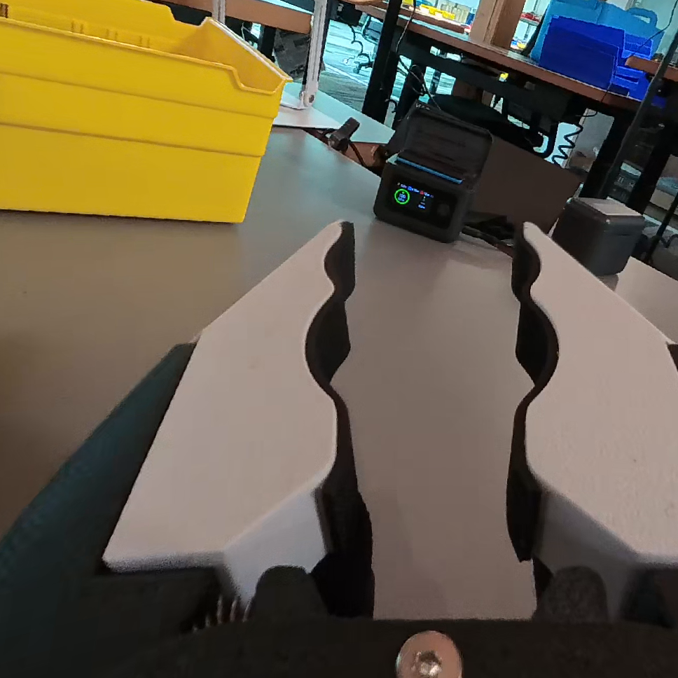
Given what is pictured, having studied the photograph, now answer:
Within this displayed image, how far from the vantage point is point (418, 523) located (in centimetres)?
21.7

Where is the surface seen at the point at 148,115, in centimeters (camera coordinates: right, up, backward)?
(-10.1, 12.6, -32.1)

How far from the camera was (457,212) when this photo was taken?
0.437 meters

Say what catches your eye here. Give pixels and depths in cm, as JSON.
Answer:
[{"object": "yellow bin", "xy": [3, 129], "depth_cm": 30.7}, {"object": "lit screen", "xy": [414, 197], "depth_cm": 44.5}, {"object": "grey box", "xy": [599, 230], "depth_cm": 43.5}]

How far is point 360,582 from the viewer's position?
0.193 m

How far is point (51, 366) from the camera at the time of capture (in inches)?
9.83

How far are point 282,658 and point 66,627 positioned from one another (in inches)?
0.95

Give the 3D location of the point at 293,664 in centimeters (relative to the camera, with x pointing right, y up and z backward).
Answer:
(-0.3, -2.8, -5.6)

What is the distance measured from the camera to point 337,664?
5.5cm

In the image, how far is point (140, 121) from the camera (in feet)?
1.060

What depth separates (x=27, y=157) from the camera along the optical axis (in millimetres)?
321

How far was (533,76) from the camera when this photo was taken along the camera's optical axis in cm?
178.0
